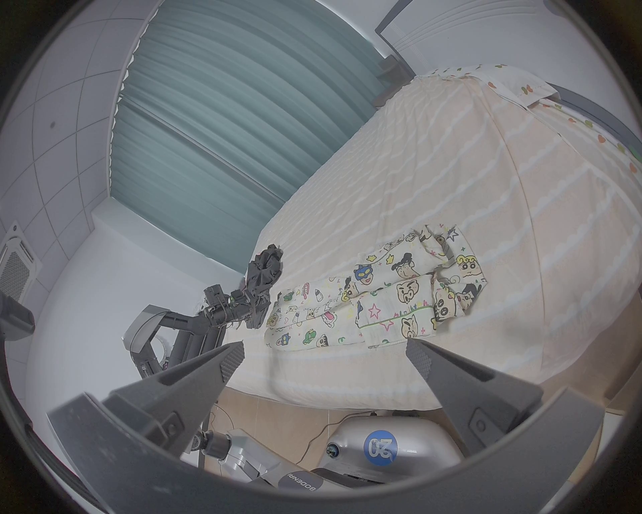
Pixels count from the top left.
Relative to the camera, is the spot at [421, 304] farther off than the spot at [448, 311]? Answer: Yes
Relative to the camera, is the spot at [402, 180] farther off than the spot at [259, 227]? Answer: No
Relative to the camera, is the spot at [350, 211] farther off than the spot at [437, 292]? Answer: Yes
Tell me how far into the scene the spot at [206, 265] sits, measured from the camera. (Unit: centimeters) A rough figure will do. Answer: Around 252 centimeters
